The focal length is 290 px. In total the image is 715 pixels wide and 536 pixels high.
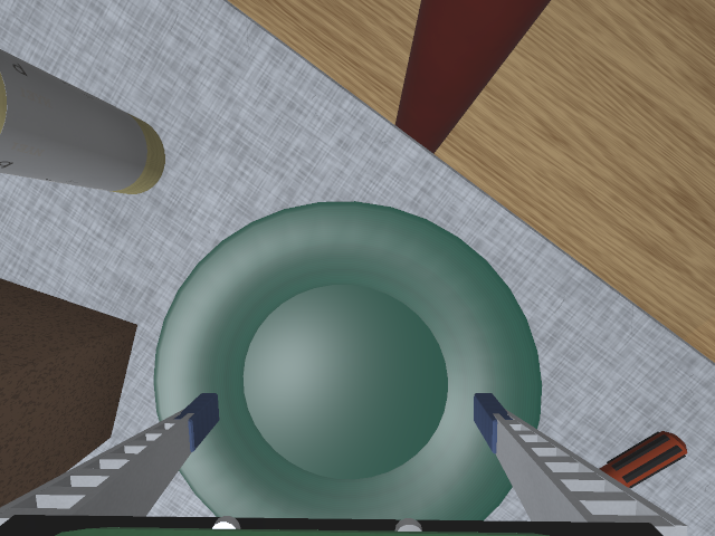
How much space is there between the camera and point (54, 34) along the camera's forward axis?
0.178m

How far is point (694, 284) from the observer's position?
0.828 meters

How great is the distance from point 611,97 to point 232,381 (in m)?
1.112

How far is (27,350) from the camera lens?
5.62 inches

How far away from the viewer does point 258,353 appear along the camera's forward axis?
0.191 metres

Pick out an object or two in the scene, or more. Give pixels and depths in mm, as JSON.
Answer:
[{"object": "screwdriver", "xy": [646, 458], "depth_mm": 178}, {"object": "plate", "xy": [346, 367], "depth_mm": 189}]

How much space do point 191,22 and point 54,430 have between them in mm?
246

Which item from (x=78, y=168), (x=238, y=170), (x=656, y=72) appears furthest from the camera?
(x=656, y=72)

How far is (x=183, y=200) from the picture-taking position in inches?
7.31

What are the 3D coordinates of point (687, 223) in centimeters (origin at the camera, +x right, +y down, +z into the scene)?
(92.7, -12.4, 81.0)

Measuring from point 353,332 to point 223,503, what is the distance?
0.141 meters

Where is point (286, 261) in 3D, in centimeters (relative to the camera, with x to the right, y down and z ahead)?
(-4.3, -0.4, 17.5)

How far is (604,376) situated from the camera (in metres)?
0.185

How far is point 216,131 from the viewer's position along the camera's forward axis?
0.590 ft

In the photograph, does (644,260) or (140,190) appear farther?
(644,260)

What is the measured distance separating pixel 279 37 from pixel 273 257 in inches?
36.05

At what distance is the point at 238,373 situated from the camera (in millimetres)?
192

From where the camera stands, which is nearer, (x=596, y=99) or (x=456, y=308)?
(x=456, y=308)
